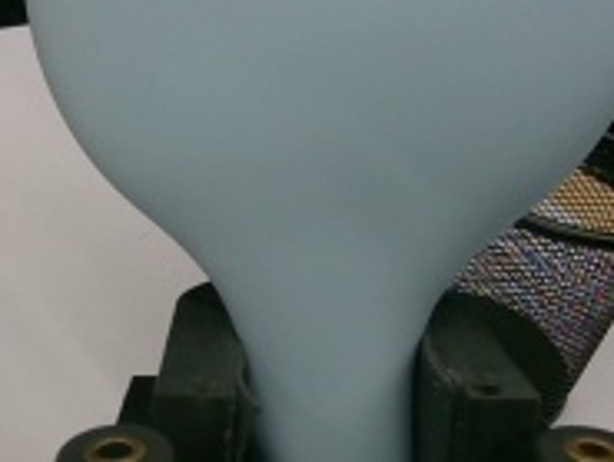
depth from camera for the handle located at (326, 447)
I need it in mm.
83
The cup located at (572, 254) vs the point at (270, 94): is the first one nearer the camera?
no
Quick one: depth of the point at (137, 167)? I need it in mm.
79
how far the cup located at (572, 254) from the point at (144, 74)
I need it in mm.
182
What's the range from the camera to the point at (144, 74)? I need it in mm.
75
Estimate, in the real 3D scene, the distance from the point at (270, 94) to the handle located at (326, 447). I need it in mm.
40
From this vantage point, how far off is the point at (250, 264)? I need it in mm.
82
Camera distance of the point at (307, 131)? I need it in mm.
76
